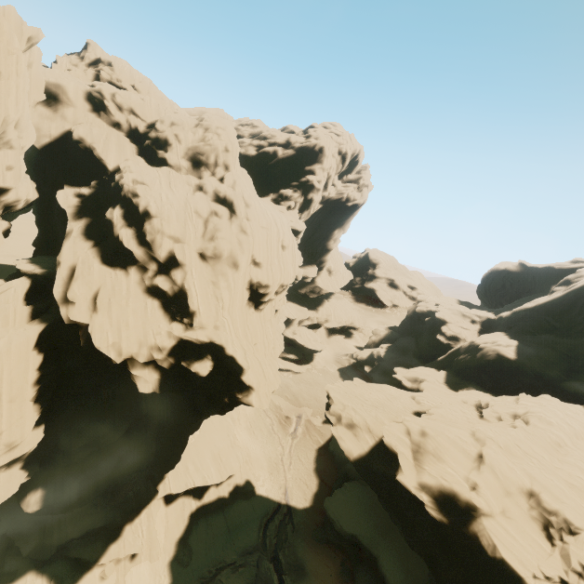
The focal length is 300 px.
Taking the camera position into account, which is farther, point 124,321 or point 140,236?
point 140,236

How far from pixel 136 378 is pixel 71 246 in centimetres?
1472

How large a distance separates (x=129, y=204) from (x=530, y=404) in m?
48.4

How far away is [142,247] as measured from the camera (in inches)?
1177

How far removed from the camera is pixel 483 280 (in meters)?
77.4

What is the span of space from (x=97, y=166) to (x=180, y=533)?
41.9m

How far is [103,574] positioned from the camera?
25810mm

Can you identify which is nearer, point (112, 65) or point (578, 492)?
point (578, 492)

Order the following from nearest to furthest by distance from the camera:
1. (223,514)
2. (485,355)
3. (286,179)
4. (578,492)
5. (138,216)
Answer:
(578,492) < (138,216) < (223,514) < (485,355) < (286,179)

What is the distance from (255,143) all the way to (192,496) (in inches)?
2045

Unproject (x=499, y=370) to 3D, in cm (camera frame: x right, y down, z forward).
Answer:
(3023, 1144, 4349)

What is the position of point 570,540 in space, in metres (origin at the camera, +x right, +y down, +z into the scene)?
(18.70, 16.72, 20.03)

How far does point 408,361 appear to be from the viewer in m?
58.7

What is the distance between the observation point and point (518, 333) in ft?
160

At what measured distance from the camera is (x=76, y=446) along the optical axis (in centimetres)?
2462

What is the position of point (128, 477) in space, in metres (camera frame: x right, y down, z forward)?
(-16.05, 18.21, 28.99)

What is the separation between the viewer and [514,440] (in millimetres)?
26093

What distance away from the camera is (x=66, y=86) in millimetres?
36113

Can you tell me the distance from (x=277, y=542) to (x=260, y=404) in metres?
20.5

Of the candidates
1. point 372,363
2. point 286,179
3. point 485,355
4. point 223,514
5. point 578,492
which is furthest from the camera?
point 372,363

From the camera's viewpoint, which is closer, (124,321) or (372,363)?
(124,321)

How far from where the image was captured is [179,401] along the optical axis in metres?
28.3

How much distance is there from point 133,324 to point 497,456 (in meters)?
33.1
